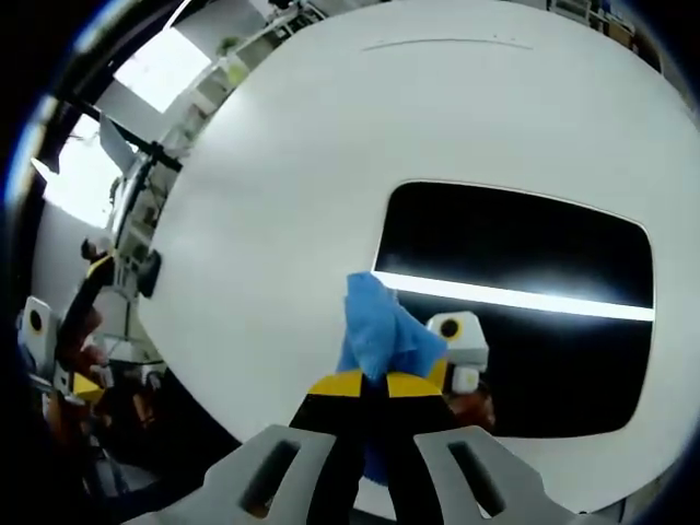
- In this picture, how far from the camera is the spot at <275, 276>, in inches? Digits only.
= 7
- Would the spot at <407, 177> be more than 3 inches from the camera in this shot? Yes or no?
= Yes.
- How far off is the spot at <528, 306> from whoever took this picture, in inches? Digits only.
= 4
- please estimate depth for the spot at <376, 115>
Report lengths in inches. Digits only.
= 8
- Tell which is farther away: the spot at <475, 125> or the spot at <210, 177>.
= spot at <210, 177>
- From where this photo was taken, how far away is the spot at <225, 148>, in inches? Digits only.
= 13
